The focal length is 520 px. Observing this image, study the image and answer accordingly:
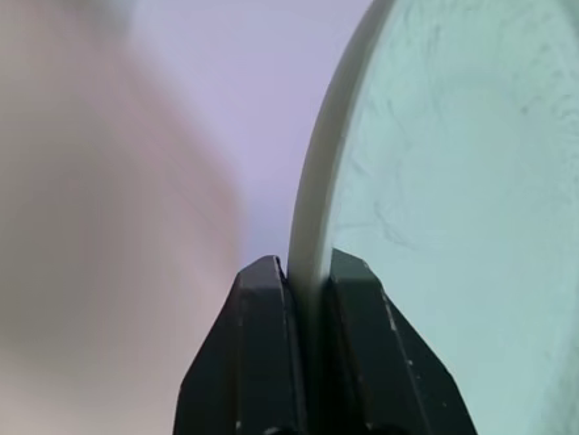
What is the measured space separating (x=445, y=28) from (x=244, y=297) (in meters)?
0.099

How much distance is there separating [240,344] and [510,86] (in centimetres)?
13.1

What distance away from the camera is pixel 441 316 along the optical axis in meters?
0.144

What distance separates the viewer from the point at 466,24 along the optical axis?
144 mm

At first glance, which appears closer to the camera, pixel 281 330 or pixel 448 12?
pixel 281 330

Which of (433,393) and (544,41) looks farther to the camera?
(544,41)

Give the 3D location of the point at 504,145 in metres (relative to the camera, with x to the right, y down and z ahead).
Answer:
(0.064, -0.021, 0.162)

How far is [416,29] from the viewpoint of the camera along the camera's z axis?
0.130 metres

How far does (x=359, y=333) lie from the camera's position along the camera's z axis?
0.228 ft

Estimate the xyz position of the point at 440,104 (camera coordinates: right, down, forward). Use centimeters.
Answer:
(3.9, -2.9, 14.0)

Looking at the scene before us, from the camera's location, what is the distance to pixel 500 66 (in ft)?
0.515

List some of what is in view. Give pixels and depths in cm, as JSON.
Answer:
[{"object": "green plate", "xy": [485, 255], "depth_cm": 15.8}]

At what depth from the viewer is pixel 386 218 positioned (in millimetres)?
128

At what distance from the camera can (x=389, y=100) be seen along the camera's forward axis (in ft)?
0.417

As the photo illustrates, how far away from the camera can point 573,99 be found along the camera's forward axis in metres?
0.185

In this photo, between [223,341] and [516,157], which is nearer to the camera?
[223,341]

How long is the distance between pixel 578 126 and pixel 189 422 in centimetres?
18.0
